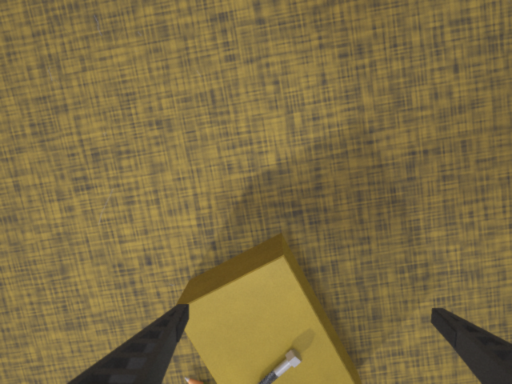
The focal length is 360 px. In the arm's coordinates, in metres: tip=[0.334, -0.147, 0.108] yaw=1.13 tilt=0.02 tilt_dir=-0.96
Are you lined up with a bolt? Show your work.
Bolt: at (282, 367)
Where the gripper would land: (290, 226)
Offset right in the picture ≈ -0.007 m
Offset up in the picture ≈ -0.077 m
Picture right, in the arm's axes = (cos(yaw), sin(yaw)) = (cos(1.13), sin(1.13)) = (0.427, 0.904)
Picture up, in the arm's axes = (-sin(yaw), cos(yaw)) = (-0.904, 0.427)
Move = offset right × picture right + offset up × picture up = -0.007 × (0.427, 0.904) + (-0.077) × (-0.904, 0.427) = (0.067, -0.039) m
Goal = tip + move = (0.334, -0.147) + (0.067, -0.039) = (0.401, -0.186) m
Length of the move = √(0.067² + (-0.039)²) = 0.078 m
Lined up (within 0.02 m)? 0.078 ≥ 0.02, so no
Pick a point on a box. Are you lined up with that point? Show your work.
Box: at (263, 321)
Where the gripper would land: (290, 226)
Offset right in the picture ≈ -0.019 m
Offset up in the picture ≈ -0.050 m
Picture right, in the arm's axes = (cos(yaw), sin(yaw)) = (cos(1.13), sin(1.13)) = (0.427, 0.904)
Picture up, in the arm's axes = (-sin(yaw), cos(yaw)) = (-0.904, 0.427)
Move = offset right × picture right + offset up × picture up = -0.019 × (0.427, 0.904) + (-0.050) × (-0.904, 0.427) = (0.037, -0.039) m
Goal = tip + move = (0.334, -0.147) + (0.037, -0.039) = (0.371, -0.186) m
Length of the move = √(0.037² + (-0.039)²) = 0.054 m
Lined up (within 0.02 m)? 0.054 ≥ 0.02, so no
